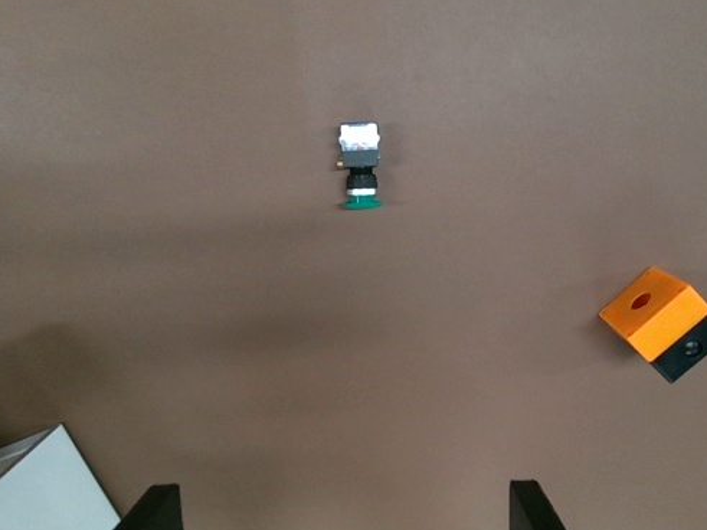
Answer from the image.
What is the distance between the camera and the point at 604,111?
Somewhere near 20.2 in.
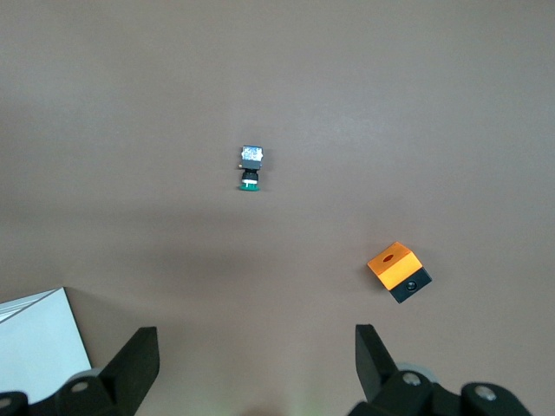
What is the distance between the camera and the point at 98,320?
Somewhere near 26.1 in.
